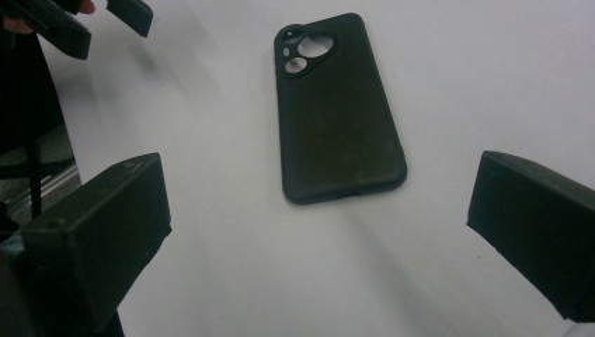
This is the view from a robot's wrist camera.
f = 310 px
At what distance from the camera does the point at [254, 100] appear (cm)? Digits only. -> 25
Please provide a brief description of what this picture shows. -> A black phone case lies on a plain white surface, with dark gripper fingers visible at the left and right edges of the picture.
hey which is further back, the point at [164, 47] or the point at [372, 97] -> point at [164, 47]
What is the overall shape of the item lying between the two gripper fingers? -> Rectangular with rounded corners
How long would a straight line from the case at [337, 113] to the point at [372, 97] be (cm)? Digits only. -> 3
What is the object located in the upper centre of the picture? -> A phone case
